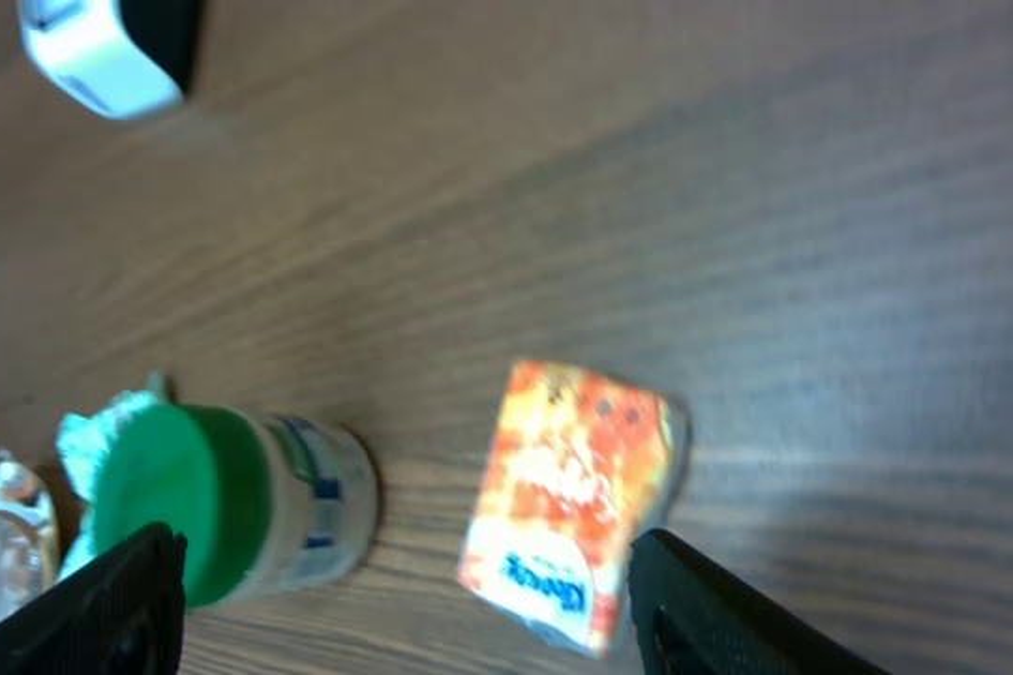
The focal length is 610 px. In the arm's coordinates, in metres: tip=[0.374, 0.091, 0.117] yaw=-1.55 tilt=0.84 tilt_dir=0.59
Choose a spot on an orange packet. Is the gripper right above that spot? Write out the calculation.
Orange packet: pixel (567, 497)
Spot straight below the gripper: (594, 529)
Error right in the picture ≈ -0.008 m
Error up in the picture ≈ 0.009 m
Picture right, in the arm's axes = (cos(yaw), sin(yaw)) = (cos(-1.55), sin(-1.55)) = (0.021, -1.000)
Picture up, in the arm's axes = (-sin(yaw), cos(yaw)) = (1.000, 0.021)
Move = error right * picture right + error up * picture up = -0.008 * (0.021, -1.000) + 0.009 * (1.000, 0.021) = (0.009, 0.008) m
Target = tip + move = (0.374, 0.091) + (0.009, 0.008) = (0.383, 0.099) m
Length of the move = sqrt(0.009^2 + 0.008^2) = 0.012 m
Lined up (within 0.02 m)? 0.012 < 0.02, so yes
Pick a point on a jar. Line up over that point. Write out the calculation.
Jar: pixel (233, 507)
Spot straight below the gripper: (594, 529)
Error right in the picture ≈ -0.094 m
Error up in the picture ≈ 0.005 m
Picture right, in the arm's axes = (cos(yaw), sin(yaw)) = (cos(-1.55), sin(-1.55)) = (0.021, -1.000)
Picture up, in the arm's axes = (-sin(yaw), cos(yaw)) = (1.000, 0.021)
Move = error right * picture right + error up * picture up = -0.094 * (0.021, -1.000) + 0.005 * (1.000, 0.021) = (0.003, 0.094) m
Target = tip + move = (0.374, 0.091) + (0.003, 0.094) = (0.377, 0.185) m
Length of the move = sqrt(0.003^2 + 0.094^2) = 0.094 m
Lined up before the move (within 0.02 m)? 0.094 >= 0.02, so no
